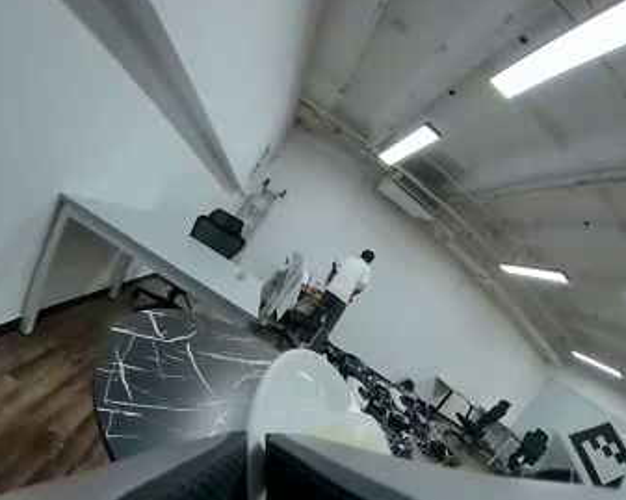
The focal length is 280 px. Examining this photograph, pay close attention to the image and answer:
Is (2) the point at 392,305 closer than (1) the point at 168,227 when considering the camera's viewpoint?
No

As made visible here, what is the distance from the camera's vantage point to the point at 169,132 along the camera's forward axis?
154.6 centimetres

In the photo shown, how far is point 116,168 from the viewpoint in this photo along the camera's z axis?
3.954 feet

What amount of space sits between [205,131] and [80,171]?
111.4 cm

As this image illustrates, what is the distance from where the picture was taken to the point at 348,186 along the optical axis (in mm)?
5041

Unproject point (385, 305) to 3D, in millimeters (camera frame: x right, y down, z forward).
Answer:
(1342, 990, 5087)

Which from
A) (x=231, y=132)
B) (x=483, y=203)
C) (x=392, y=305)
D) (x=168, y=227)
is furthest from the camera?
(x=392, y=305)

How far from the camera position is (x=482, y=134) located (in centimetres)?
316.7

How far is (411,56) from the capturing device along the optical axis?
8.550 ft

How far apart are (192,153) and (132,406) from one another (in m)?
2.102

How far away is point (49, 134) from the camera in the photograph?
0.697 m

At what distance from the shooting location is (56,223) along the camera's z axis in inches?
35.46

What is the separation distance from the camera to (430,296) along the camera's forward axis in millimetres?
5225

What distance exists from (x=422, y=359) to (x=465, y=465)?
6.928 feet

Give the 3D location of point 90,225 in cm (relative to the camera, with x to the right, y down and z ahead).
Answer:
(-90.7, -13.5, 94.0)

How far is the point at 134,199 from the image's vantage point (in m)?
1.559

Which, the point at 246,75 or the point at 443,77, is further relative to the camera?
the point at 443,77

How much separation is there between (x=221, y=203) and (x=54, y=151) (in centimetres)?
317.7

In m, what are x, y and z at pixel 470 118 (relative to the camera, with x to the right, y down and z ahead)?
(1.822, -1.528, 3.044)

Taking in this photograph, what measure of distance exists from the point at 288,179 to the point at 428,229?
271.4 centimetres

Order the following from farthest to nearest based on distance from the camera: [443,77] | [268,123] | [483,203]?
[483,203] → [268,123] → [443,77]

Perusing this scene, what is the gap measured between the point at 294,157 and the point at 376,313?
312.2 cm

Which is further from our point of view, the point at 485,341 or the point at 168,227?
the point at 485,341
